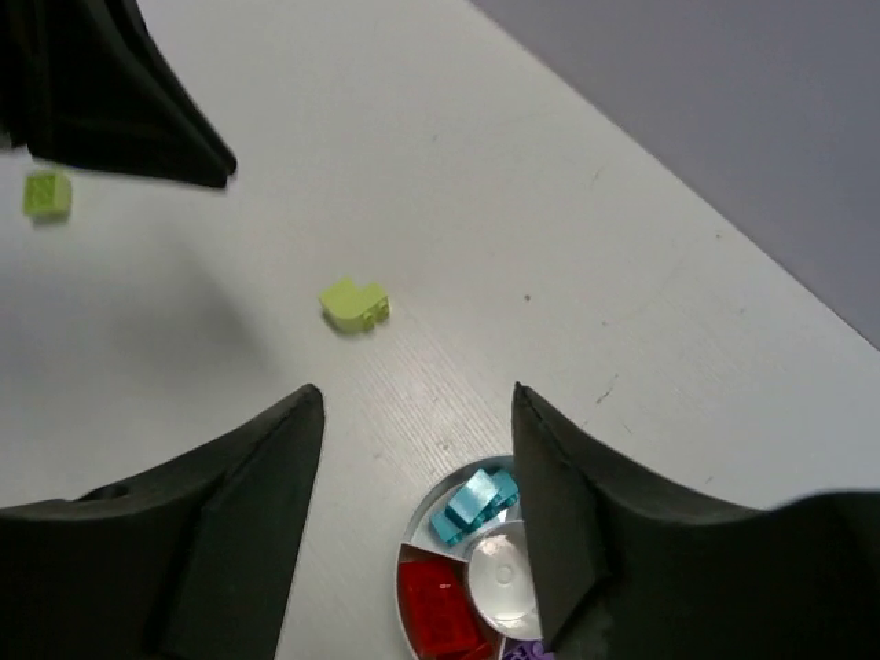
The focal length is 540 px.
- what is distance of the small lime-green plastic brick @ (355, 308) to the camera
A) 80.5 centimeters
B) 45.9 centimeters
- B) 45.9 centimeters
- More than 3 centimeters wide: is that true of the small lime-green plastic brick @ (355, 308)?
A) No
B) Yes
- B) Yes
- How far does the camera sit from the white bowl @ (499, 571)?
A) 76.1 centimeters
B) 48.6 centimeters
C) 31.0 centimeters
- C) 31.0 centimeters
